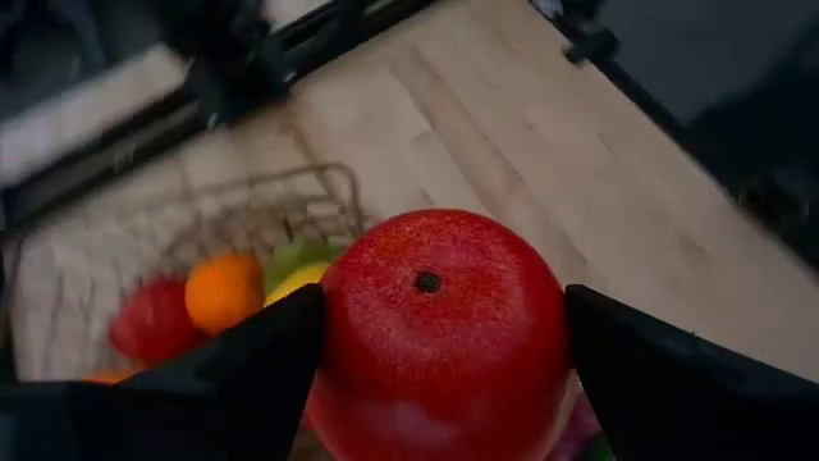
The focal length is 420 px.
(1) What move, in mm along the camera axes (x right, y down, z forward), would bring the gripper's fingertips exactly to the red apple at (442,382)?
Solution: (-4, 13, -19)
